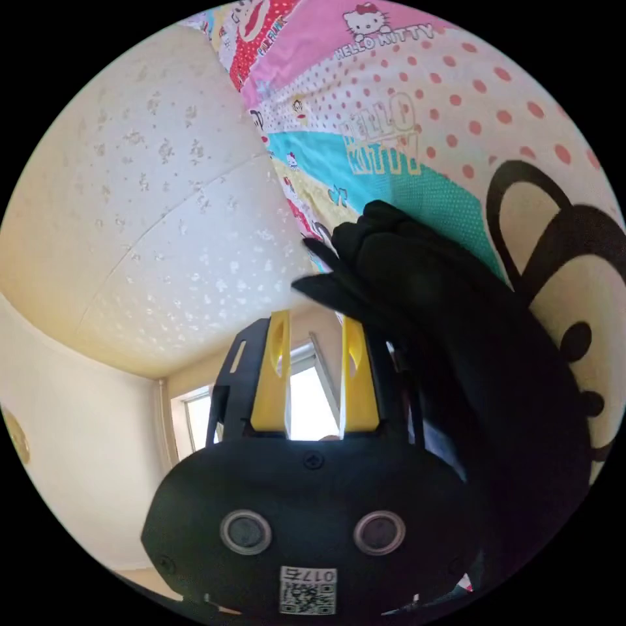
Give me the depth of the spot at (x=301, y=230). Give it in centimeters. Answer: 83.1
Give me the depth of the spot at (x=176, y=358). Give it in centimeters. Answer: 158.0
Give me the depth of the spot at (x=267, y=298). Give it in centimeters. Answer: 135.3
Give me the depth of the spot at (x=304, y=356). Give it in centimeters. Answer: 170.0
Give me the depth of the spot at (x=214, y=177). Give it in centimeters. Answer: 55.9
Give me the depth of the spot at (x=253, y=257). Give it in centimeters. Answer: 100.4
